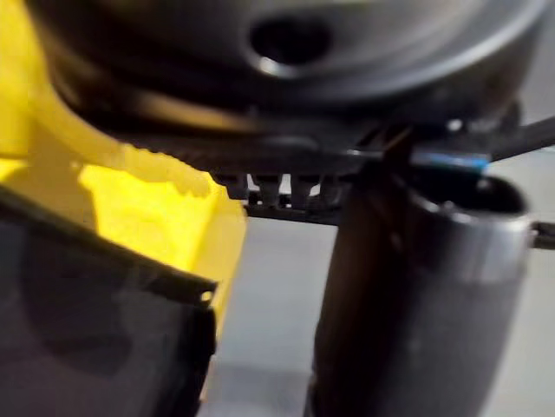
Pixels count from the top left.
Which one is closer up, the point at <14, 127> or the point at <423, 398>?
point at <423, 398>
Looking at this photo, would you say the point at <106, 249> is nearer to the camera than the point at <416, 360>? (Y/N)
N
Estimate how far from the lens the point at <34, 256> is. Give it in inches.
3.7
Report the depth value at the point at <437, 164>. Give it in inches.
2.0
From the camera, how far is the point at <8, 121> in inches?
3.5
